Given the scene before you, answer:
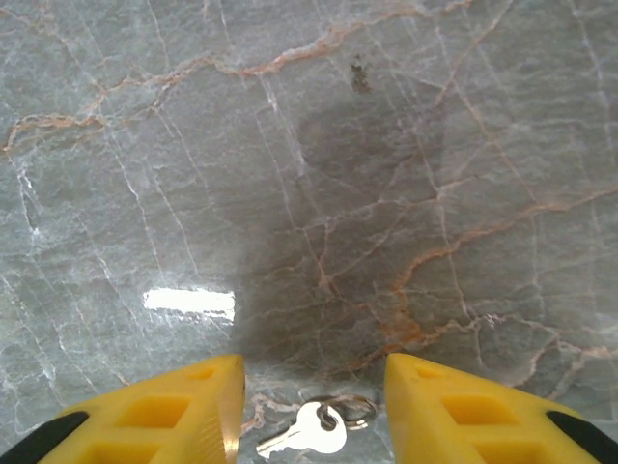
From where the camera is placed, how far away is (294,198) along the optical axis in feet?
0.301

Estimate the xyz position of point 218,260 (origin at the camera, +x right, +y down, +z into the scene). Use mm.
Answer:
(-25, 8, 99)

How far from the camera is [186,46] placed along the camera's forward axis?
0.286 ft

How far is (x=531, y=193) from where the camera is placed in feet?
0.272

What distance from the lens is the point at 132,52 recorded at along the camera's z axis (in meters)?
0.090

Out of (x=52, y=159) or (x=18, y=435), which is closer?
(x=52, y=159)

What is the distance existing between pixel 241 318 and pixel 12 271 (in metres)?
0.071

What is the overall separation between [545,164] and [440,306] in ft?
0.130

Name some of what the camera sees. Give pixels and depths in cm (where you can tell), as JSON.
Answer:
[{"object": "thin ring", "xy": [354, 411]}, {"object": "key", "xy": [304, 433], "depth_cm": 10.7}]

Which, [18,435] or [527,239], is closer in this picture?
[527,239]

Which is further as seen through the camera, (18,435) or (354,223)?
(18,435)

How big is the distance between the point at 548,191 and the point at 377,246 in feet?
0.129

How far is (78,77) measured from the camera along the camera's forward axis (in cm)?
9.3

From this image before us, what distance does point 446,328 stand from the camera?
0.093m

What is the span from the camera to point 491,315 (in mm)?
91

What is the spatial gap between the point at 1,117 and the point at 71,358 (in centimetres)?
7.1

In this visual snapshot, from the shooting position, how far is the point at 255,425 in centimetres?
11.0

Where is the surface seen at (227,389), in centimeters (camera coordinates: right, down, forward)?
(-1.8, 3.3, 7.8)
